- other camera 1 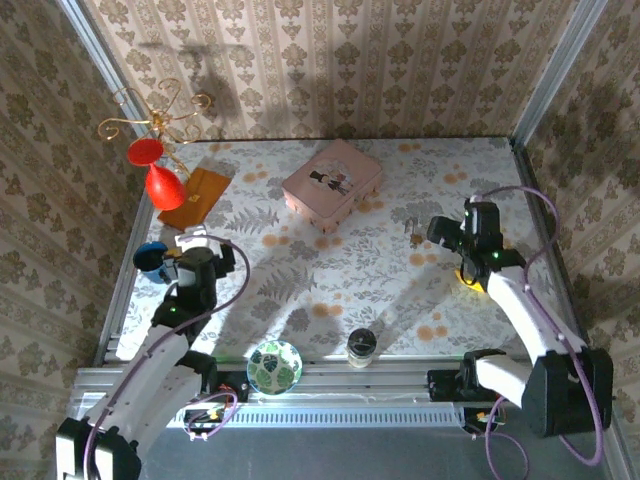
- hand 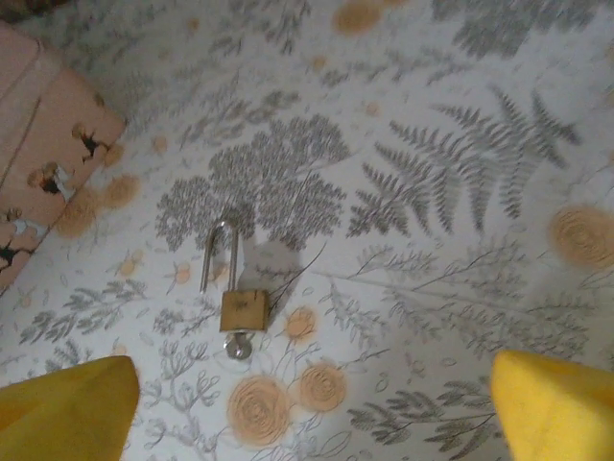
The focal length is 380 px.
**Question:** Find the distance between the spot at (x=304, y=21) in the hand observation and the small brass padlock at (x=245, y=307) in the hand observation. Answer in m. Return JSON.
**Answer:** {"estimate_m": 0.248}

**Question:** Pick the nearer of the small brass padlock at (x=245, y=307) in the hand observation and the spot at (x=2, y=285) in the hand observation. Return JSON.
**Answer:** {"estimate": "small brass padlock at (x=245, y=307) in the hand observation"}

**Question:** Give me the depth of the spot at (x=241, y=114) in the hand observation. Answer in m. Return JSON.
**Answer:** {"estimate_m": 0.303}

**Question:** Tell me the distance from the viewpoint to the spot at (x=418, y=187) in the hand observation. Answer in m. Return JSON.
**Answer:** {"estimate_m": 0.247}

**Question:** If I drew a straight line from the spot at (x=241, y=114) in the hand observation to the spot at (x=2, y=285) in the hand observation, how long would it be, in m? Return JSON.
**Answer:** {"estimate_m": 0.231}

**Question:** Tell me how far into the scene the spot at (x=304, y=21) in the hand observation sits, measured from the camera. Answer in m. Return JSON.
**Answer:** {"estimate_m": 0.322}

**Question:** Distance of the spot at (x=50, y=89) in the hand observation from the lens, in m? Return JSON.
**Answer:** {"estimate_m": 0.261}

